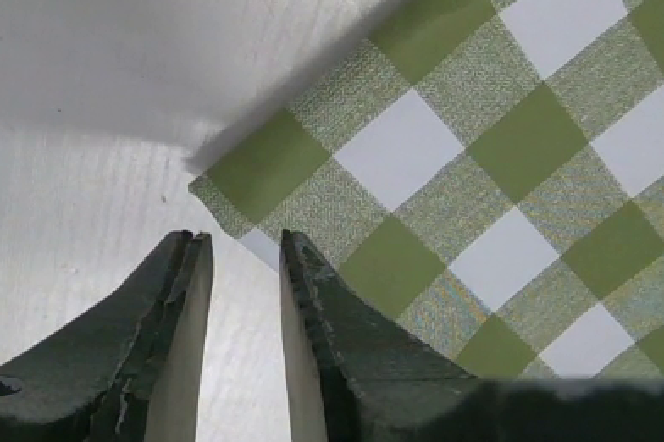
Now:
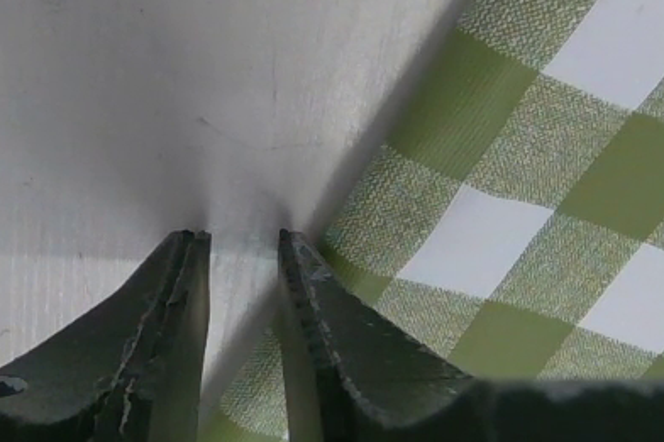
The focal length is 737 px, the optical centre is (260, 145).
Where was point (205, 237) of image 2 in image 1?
on the gripper
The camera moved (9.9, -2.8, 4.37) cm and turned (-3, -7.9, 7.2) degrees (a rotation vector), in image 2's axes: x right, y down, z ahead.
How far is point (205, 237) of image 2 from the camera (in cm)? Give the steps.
Match in image 1: it moves with the camera, so can't triangulate
Estimated depth ≈ 15.1 cm
